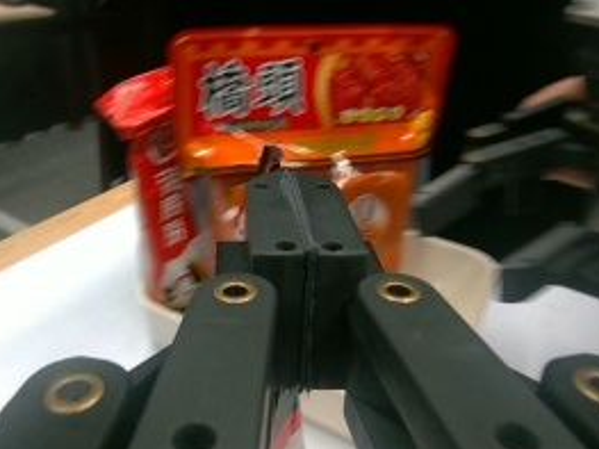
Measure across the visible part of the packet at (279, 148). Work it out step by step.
Physical span ≈ 17.3 cm
Edge pixels: (178, 148), (429, 148)
Apparent span = 429 − 178 = 251 px
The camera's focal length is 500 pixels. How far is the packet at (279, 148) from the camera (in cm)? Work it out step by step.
Distance = focal length × physical span / apparent span = 500 × 17.3 / 251 = 34.5 cm
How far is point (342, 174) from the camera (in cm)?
33.0
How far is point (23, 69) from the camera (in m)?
2.246
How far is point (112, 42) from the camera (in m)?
1.365
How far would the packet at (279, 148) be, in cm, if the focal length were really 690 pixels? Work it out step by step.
Distance = focal length × physical span / apparent span = 690 × 17.3 / 251 = 47.6 cm
